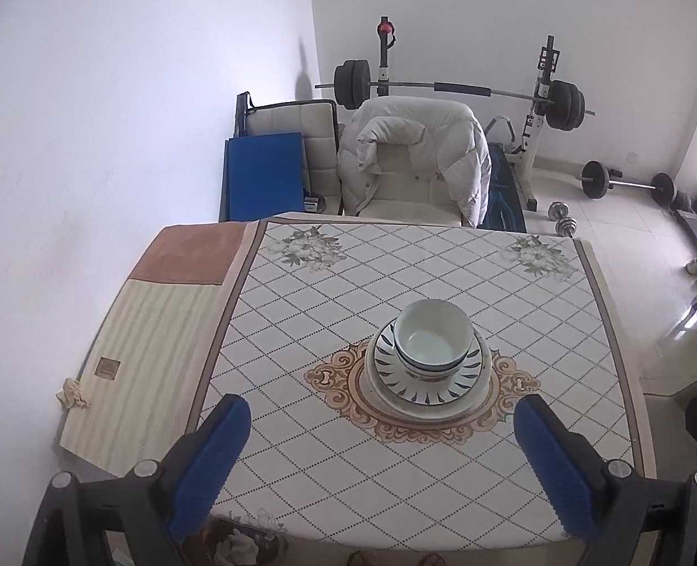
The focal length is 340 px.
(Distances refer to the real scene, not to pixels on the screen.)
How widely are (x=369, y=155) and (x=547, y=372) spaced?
94.1cm

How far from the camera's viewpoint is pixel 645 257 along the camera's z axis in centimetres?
158.7

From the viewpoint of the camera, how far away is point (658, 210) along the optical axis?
6.214ft

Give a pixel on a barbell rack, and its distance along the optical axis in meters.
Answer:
(462, 87), 1.662 meters

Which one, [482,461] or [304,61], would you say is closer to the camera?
[482,461]

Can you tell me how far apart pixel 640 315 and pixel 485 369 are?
156.8cm

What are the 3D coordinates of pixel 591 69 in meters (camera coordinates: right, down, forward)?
(1.593, -1.499, 1.554)

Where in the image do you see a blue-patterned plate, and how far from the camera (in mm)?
(423, 388), 518 mm

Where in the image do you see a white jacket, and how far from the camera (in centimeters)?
(417, 159), 120.4 centimeters

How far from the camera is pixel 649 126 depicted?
1.654 metres

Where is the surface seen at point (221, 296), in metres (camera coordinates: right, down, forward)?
(-0.282, 0.027, 0.723)

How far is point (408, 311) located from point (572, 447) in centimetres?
43.5

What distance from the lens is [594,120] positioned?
5.982ft

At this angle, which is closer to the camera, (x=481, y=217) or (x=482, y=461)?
(x=482, y=461)

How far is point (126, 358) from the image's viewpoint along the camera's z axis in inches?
25.14

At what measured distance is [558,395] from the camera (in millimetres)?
493

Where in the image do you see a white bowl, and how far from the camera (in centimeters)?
(433, 335), 52.4 centimeters

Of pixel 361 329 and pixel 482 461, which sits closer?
pixel 482 461

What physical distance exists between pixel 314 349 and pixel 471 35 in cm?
215.2

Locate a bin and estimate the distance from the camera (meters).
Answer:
(244,543), 0.786 meters

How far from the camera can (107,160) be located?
66.4 cm

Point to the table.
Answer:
[545, 310]

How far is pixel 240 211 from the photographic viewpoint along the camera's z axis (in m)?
1.230
